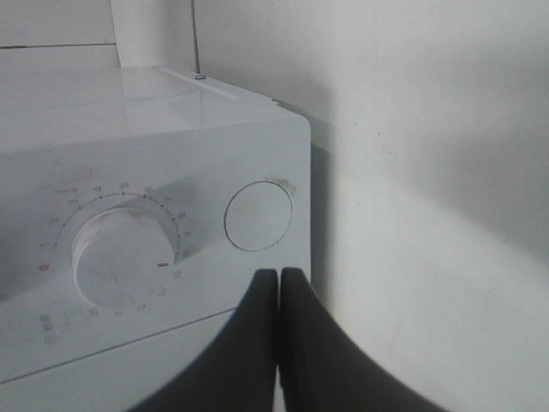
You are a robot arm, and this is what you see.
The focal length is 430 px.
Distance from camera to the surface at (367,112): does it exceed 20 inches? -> No.
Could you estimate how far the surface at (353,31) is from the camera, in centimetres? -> 19.1 centimetres.
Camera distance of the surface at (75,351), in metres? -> 0.184 metres.
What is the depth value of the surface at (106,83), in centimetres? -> 31.2 centimetres.
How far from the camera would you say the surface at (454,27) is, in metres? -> 0.143 metres.
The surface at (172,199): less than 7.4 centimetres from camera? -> No.
